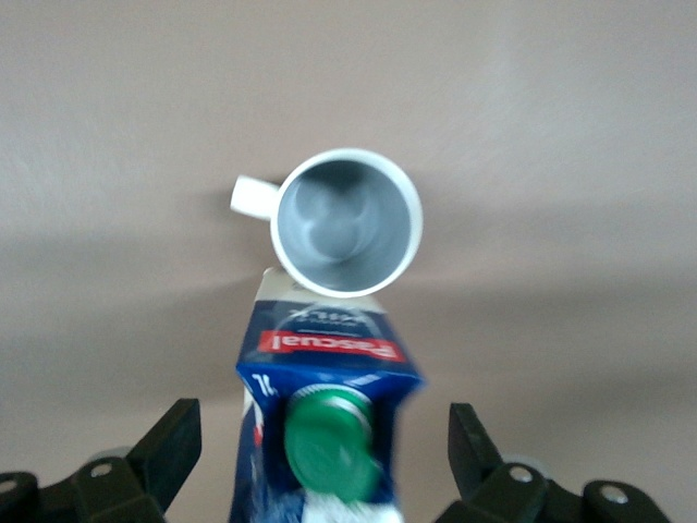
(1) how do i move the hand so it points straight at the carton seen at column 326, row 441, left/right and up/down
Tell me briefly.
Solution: Just 1 millimeter to the right and 0 millimeters down.
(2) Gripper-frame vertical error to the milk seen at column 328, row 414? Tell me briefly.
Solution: 9 millimeters up relative to the gripper axis.
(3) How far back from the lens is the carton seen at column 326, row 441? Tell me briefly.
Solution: 152 millimeters, roughly.
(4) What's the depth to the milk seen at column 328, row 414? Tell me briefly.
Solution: Its depth is about 154 millimeters.
